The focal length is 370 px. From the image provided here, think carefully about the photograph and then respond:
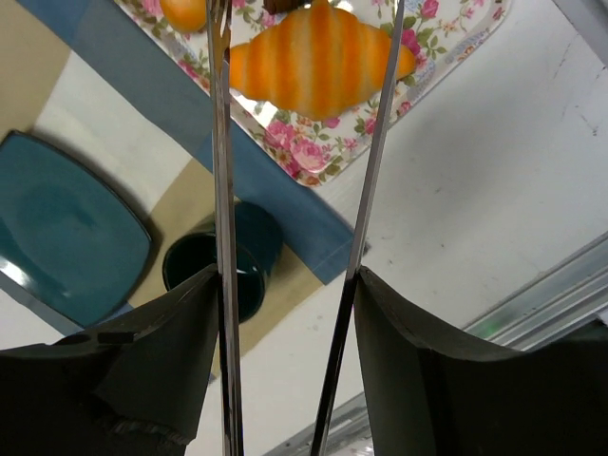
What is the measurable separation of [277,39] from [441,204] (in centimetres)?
19.4

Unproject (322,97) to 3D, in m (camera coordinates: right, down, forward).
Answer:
(0.013, -0.099, 0.270)

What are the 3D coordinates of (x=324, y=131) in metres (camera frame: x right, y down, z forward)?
(0.017, -0.088, 0.321)

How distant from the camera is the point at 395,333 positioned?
0.269 feet

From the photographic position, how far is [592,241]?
0.33 metres

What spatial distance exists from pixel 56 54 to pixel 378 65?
284mm

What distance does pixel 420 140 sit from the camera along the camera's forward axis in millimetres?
314

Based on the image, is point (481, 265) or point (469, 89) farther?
point (481, 265)

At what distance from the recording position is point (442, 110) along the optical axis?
0.992 ft

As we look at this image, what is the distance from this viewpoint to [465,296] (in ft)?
1.20

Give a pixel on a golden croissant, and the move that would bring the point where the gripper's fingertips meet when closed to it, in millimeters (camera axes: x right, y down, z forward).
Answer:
(318,57), offset (16, -137, 104)

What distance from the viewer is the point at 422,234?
0.35 m

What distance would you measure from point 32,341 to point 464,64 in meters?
0.59

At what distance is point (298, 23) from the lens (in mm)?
256

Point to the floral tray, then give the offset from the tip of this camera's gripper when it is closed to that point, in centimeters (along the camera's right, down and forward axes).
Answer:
(313, 157), offset (1.5, -8.5, 18.2)

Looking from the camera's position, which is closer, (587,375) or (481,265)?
(587,375)

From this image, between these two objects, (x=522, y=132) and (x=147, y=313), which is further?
(x=522, y=132)

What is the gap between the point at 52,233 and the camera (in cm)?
39.5

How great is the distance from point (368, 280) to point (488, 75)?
0.25m
